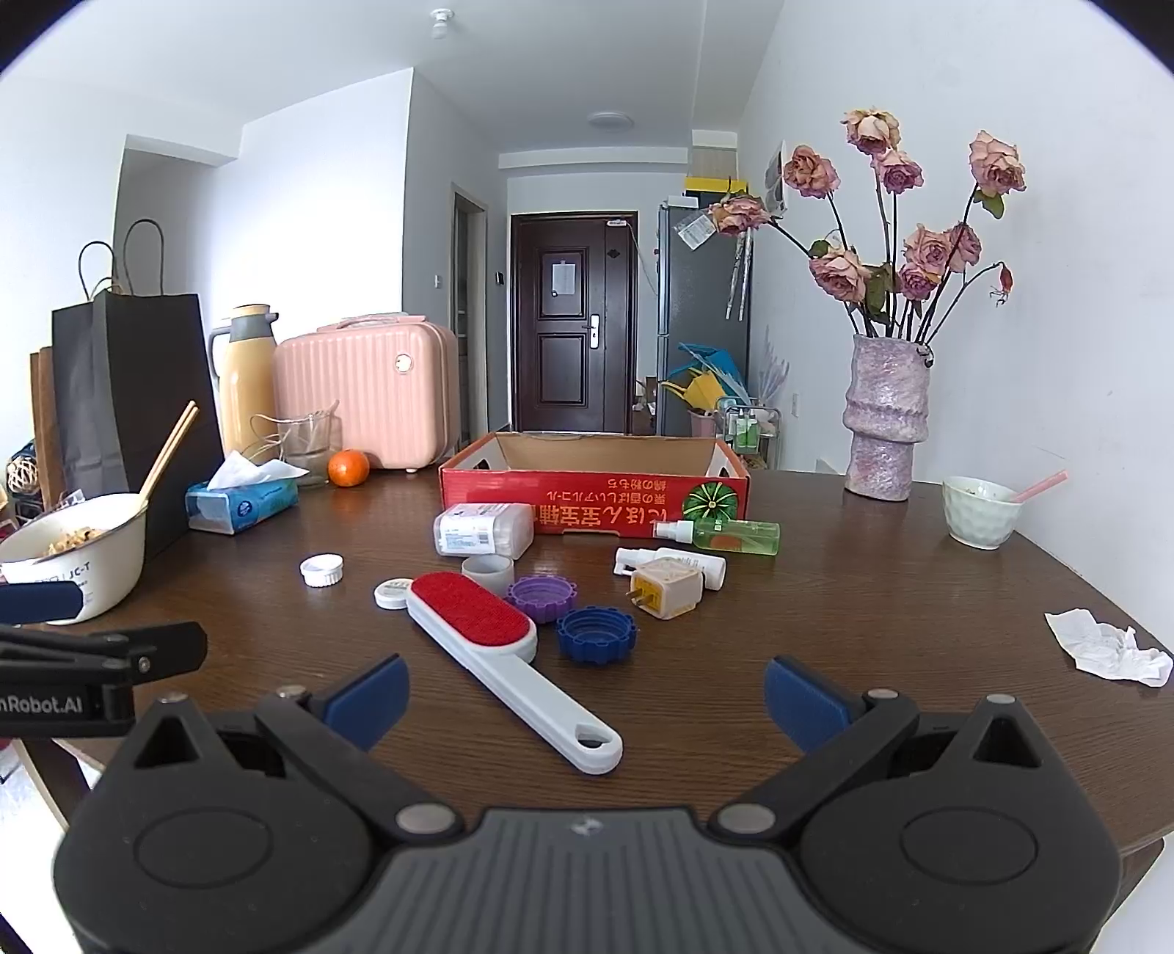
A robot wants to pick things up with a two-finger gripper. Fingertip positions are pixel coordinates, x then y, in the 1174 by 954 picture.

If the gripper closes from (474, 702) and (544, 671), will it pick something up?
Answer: Yes

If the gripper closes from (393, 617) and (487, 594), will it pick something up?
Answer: No

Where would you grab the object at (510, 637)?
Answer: [[461, 679], [549, 650]]

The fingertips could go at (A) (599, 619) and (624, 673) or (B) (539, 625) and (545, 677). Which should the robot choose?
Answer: A

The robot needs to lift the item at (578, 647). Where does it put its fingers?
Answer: [[547, 636], [630, 671]]

